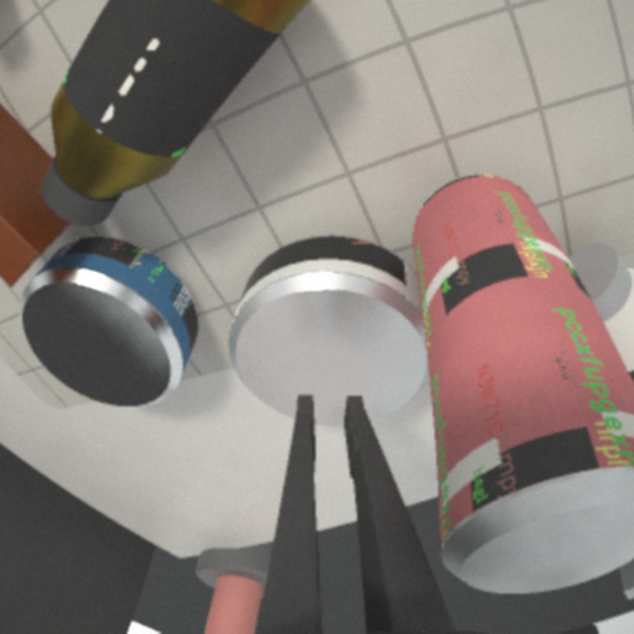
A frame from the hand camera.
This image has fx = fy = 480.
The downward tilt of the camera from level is 51 deg.
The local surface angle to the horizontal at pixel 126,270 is 90 deg.
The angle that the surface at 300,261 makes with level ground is 90 deg.
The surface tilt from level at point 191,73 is 34 deg.
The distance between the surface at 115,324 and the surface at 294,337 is 7.6 cm.
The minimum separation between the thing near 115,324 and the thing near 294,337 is 2.2 cm.
